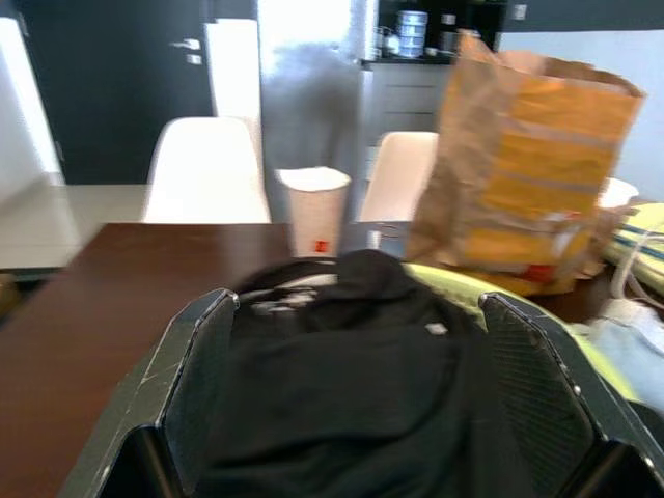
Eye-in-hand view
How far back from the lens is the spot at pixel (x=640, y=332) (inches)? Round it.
About 14 in
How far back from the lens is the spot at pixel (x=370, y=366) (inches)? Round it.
About 9 in
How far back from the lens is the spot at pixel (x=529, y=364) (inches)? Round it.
About 3 in
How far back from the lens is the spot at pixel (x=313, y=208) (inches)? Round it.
About 21 in
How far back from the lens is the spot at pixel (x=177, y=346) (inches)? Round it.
About 3 in
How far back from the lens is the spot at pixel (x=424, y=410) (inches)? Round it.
About 8 in
